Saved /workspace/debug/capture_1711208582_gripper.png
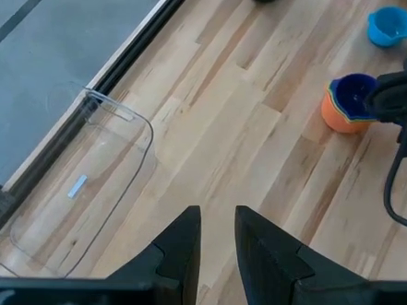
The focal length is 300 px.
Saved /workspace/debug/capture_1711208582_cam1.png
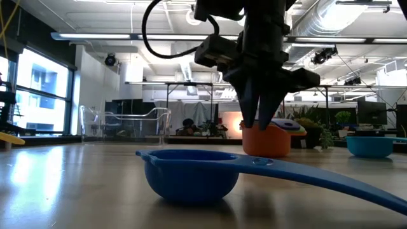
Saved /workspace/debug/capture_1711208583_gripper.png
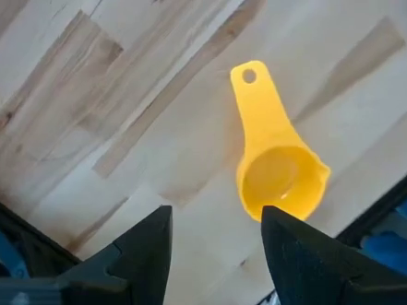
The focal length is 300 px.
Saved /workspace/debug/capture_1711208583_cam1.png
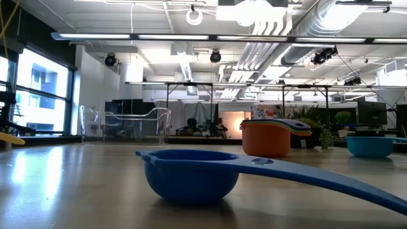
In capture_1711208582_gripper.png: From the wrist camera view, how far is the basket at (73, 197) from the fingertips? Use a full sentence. The basket at (73, 197) is located 16.2 in from the end effector's fingertips.
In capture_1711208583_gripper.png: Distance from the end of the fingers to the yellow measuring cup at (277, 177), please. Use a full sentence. Distance from the claw tips to the yellow measuring cup at (277, 177) is estimated at 7.1 in.
